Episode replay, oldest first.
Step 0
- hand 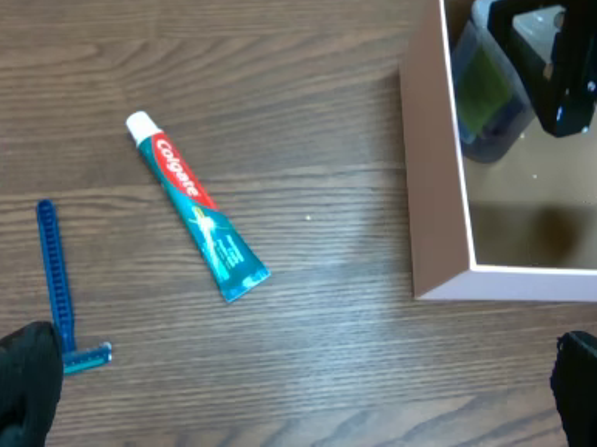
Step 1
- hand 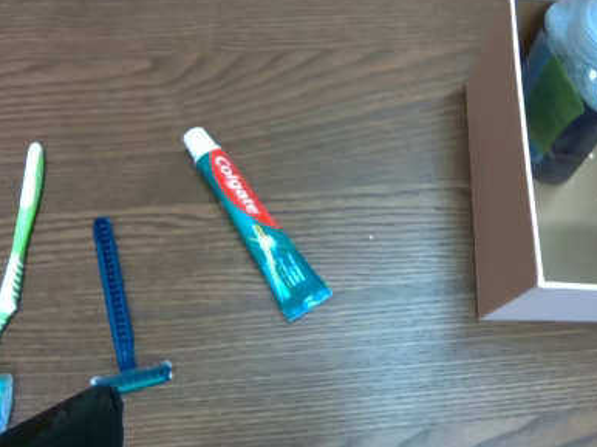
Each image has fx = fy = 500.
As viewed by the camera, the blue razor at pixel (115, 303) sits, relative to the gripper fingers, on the left.
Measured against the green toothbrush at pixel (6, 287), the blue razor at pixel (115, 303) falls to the right in the image.
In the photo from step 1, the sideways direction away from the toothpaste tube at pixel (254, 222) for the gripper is right.
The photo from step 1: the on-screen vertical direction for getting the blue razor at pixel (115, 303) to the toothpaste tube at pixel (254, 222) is up
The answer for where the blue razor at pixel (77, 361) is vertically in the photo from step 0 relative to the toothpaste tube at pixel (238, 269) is down.
